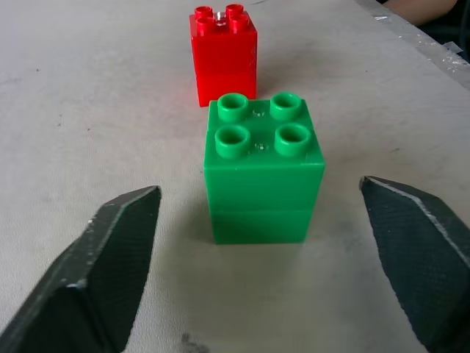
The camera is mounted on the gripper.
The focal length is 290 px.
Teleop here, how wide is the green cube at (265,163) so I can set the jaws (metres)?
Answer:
0.033 metres
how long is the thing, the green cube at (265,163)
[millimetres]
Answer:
49 millimetres
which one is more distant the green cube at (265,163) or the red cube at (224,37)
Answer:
The red cube
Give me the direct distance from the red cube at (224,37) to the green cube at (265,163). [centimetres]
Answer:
8.3 centimetres
